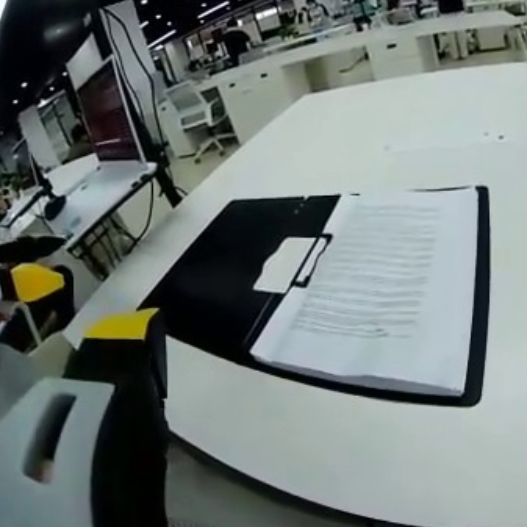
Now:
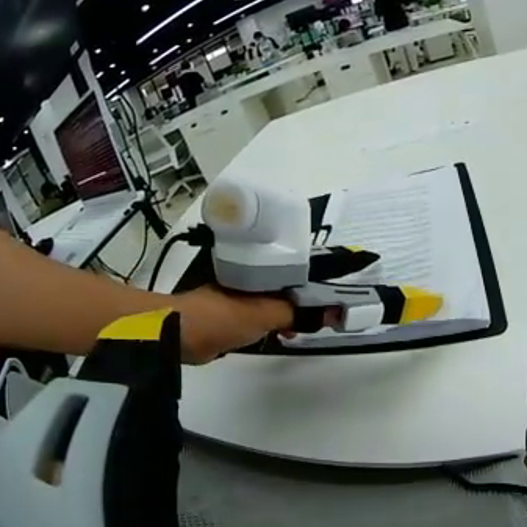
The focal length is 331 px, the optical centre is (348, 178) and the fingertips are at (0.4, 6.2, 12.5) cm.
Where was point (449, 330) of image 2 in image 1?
[421, 390]
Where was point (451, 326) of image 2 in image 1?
[423, 386]
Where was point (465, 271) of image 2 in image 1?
[452, 327]
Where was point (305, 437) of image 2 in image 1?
[275, 459]
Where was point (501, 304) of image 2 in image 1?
[480, 373]
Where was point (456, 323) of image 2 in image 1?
[429, 385]
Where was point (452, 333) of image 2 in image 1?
[424, 393]
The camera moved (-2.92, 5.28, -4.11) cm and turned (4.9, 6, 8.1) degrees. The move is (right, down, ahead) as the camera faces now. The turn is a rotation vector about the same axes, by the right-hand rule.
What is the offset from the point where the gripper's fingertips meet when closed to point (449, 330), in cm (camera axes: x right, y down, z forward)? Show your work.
Same point in image 1: (421, 390)
Lens distortion: too large to triangulate
Depth by eye ≈ 26.5 cm
Right of the camera ≈ 9.0 cm
Down from the camera ≈ 13.6 cm
Offset = (right, down, depth) - fingertips = (9.0, 13.6, 26.5) - (0.4, 6.2, 12.5) = (8.6, 7.4, 14.0) cm
Would closing now pinch that exact spot? no
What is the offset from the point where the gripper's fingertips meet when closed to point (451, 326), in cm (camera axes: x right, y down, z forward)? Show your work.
Same point in image 1: (423, 386)
Lens distortion: too large to triangulate
Depth by eye ≈ 26.5 cm
Right of the camera ≈ 9.1 cm
Down from the camera ≈ 13.2 cm
Offset = (right, down, depth) - fingertips = (9.1, 13.2, 26.5) - (0.4, 6.2, 12.5) = (8.7, 7.0, 14.0) cm
Would closing now pinch that exact spot? no
